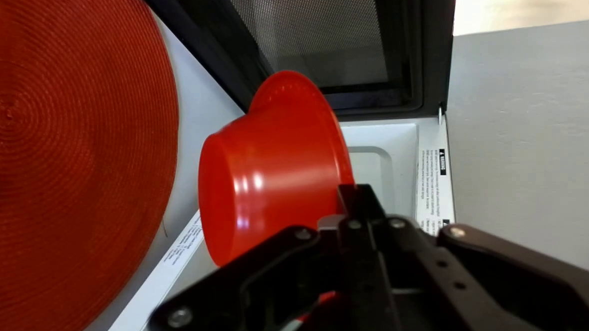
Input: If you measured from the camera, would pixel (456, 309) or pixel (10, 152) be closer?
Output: Pixel (456, 309), I think.
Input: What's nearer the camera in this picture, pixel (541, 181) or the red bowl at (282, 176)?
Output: Pretty sure it's the red bowl at (282, 176).
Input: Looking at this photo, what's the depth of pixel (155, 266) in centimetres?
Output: Looks like 39 centimeters.
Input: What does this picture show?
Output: A robot gripper is at a shiny red bowl, tilted on its side in front of an open appliance that looks like a microwave.
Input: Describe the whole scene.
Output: A dark gripper reaches in from the bottom of the view toward a tilted, shiny red bowl. Behind the bowl is a white appliance with a dark mesh-windowed door standing open and printed labels along its edges. A round, red woven mat lies on the left, and a plain grey surface is on the right.
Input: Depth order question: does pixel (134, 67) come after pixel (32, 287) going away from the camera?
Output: yes
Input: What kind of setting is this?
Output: It looks like a counter or table with an open microwave-like appliance on it.
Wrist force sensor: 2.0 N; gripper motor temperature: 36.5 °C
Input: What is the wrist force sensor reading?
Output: 2.0 N
